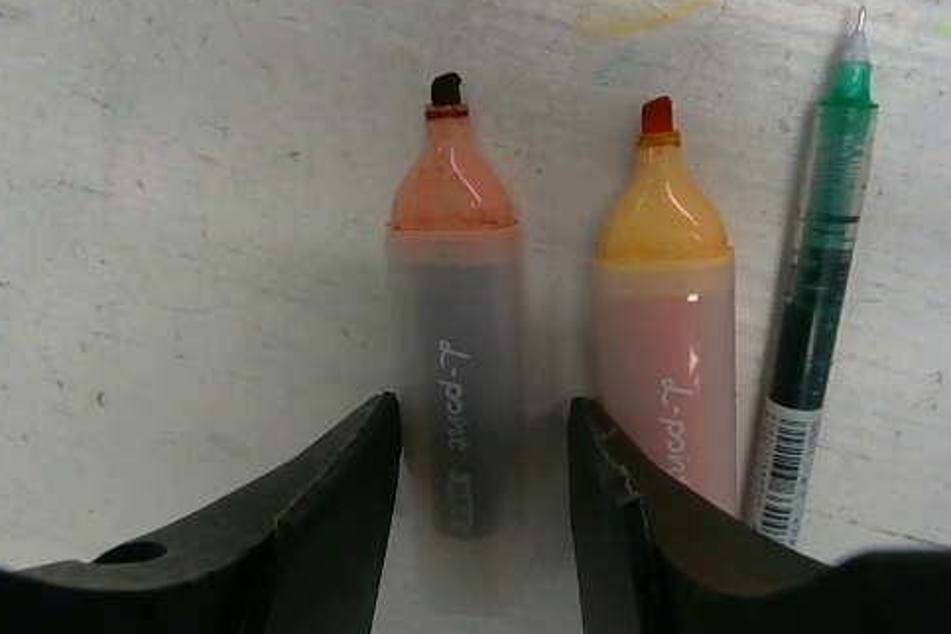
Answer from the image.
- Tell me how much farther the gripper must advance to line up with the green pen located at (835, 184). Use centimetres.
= 1.4
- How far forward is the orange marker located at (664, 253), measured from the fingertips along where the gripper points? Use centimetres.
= 0.7
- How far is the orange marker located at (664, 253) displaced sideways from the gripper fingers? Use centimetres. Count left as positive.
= -3.0
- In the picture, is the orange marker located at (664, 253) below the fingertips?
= no
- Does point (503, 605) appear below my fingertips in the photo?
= yes
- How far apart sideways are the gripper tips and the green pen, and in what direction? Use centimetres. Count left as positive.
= -5.7
